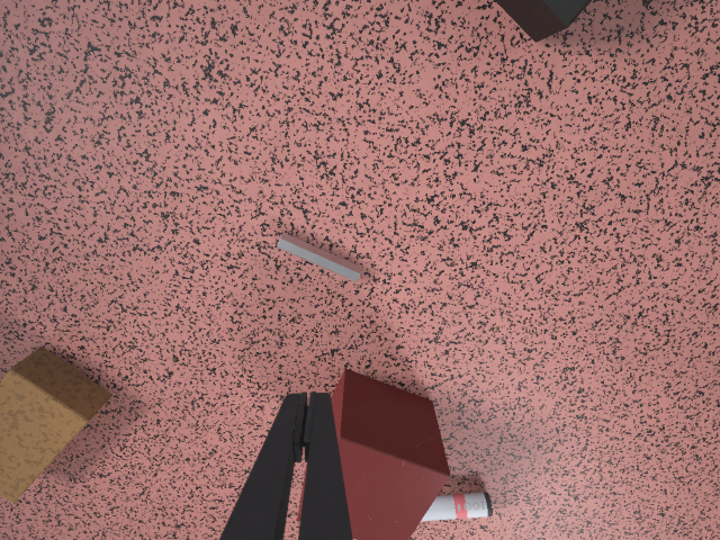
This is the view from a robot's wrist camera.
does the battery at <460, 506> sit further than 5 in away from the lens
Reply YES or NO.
YES

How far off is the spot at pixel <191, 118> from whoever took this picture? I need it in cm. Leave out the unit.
20.3

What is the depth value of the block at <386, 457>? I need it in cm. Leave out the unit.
19.9

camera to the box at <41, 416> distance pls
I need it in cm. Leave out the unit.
23.4

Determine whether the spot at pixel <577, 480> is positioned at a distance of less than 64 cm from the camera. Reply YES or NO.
YES

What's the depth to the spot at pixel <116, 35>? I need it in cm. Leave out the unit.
19.1

